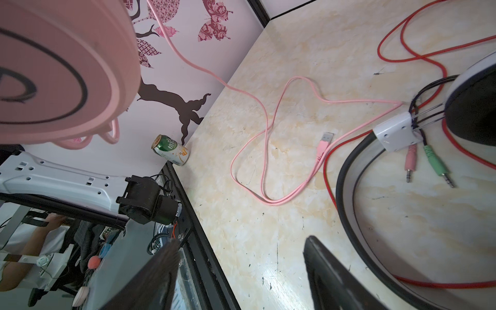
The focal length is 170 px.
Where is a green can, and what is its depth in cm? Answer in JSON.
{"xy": [166, 146], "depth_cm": 56.7}
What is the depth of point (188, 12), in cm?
64.9
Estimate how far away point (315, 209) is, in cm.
25.3
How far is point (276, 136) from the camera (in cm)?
38.0
